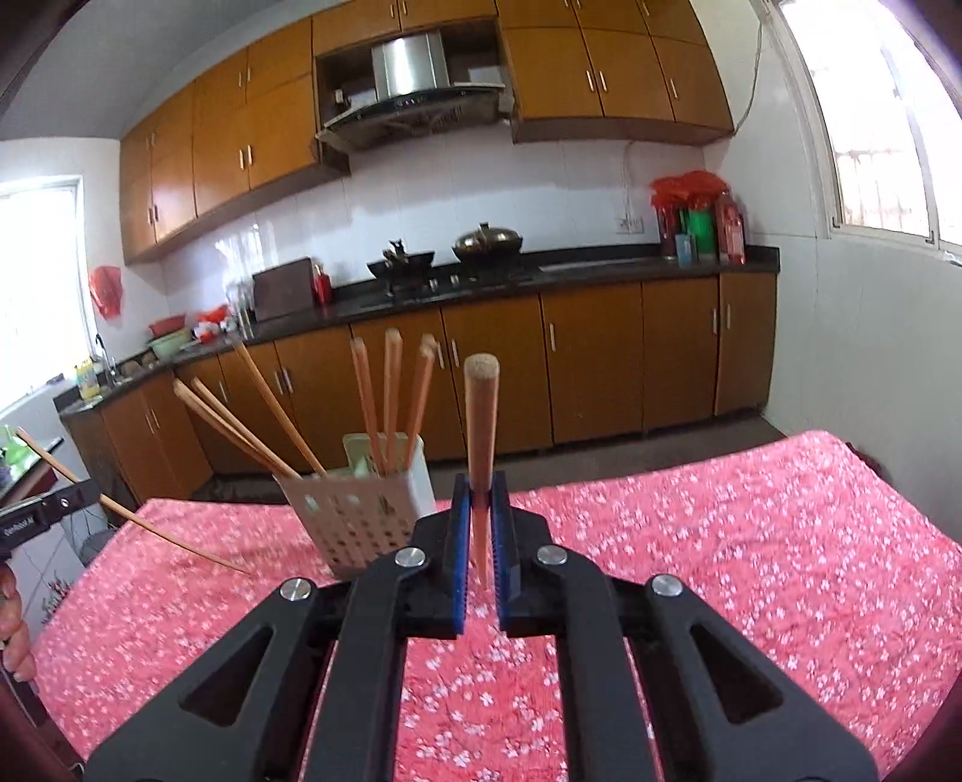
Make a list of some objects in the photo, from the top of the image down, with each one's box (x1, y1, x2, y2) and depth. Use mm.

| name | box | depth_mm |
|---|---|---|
| range hood | [317, 31, 504, 153] | 1155 |
| wooden cabinet | [715, 274, 777, 414] | 1321 |
| wooden cabinet | [642, 277, 718, 430] | 1370 |
| wooden cabinet | [541, 283, 643, 444] | 1412 |
| wooden cabinet | [443, 296, 552, 454] | 1417 |
| wooden cabinet | [351, 309, 466, 461] | 1592 |
| wooden cabinet | [275, 327, 364, 469] | 1495 |

